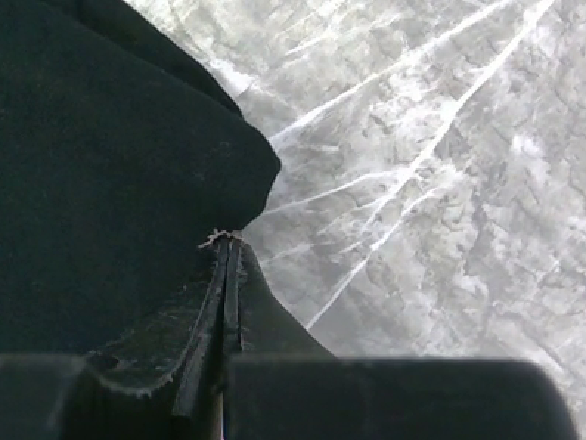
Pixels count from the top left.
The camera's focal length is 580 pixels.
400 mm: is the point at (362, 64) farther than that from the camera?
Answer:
no
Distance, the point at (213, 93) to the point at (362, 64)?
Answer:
46 mm
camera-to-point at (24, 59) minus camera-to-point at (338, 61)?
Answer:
-32 mm
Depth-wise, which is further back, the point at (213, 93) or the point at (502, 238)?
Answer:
the point at (502, 238)
